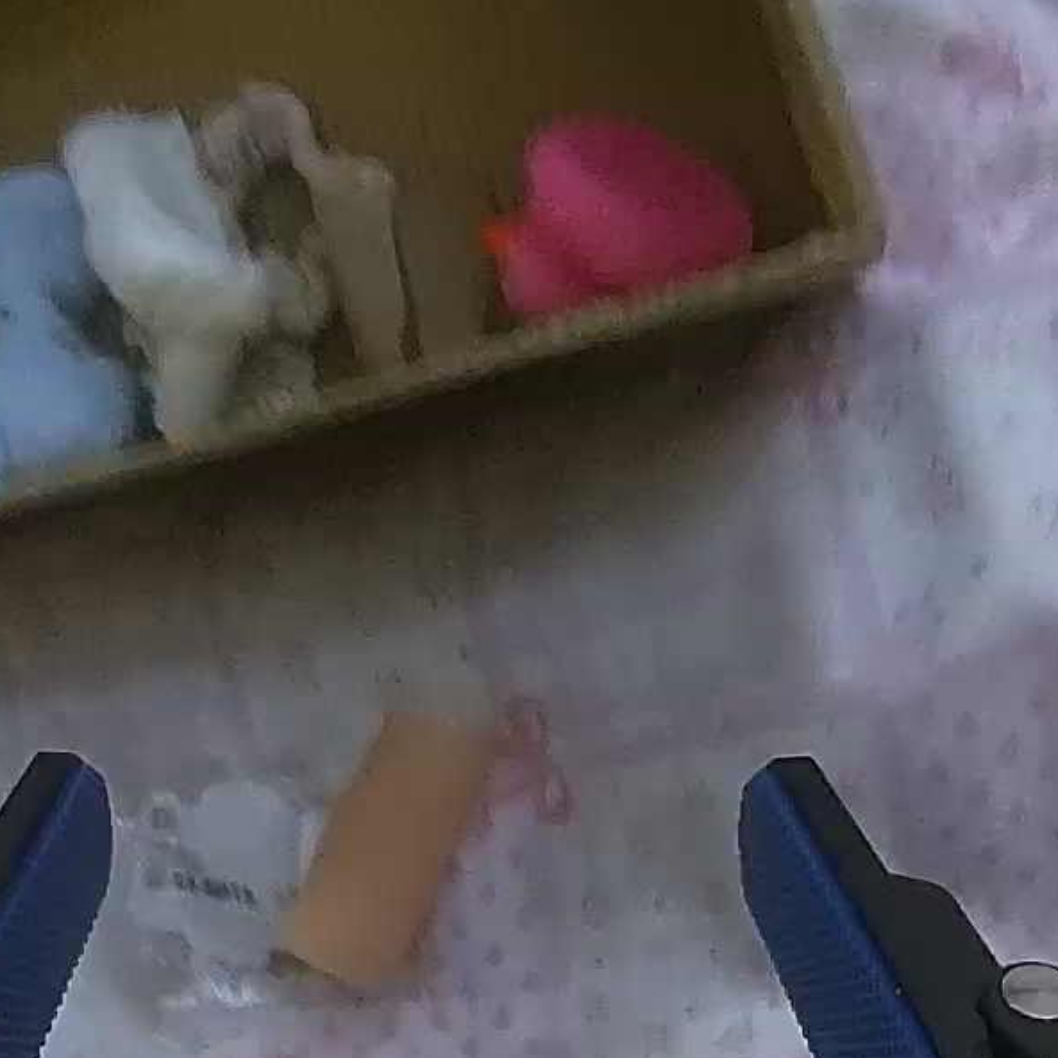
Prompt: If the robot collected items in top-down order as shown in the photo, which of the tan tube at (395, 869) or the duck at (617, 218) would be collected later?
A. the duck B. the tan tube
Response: B

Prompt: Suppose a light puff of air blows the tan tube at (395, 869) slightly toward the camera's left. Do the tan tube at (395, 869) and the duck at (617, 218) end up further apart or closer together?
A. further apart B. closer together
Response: A

